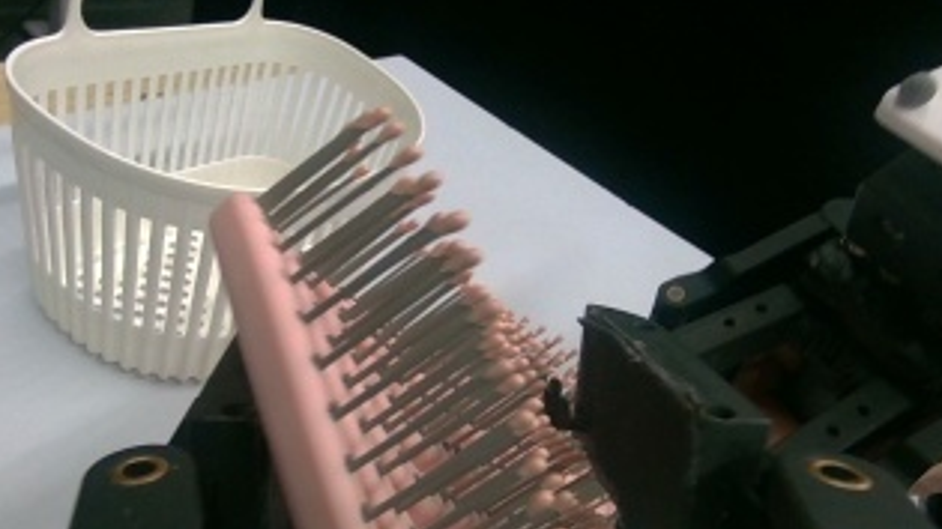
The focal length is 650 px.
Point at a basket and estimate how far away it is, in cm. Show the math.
Location: (165, 115)
Opposite edges: (34, 287), (275, 22)
Size in pixels = √((275 − 34)² + (287 − 22)²) = 358 px
Actual size ≈ 15.8 cm
Depth = focal length × actual size ÷ size in pixels = 650 × 15.8 ÷ 358 = 28.7 cm
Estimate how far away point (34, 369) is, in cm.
24.7
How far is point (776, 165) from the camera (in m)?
1.16
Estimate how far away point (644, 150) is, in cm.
127.6
